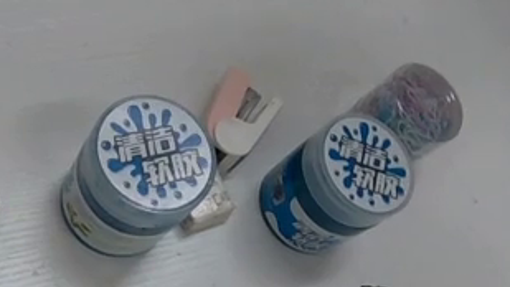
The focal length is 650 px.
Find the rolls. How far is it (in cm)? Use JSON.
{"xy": [146, 169], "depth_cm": 30.6}
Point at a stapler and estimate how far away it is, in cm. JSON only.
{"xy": [240, 114], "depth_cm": 39.8}
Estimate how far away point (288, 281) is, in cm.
39.7
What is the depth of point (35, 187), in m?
0.36
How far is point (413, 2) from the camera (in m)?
0.53
